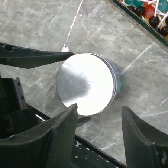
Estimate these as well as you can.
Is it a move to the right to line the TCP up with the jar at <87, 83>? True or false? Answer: False
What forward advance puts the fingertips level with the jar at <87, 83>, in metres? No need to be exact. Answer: 0.06 meters
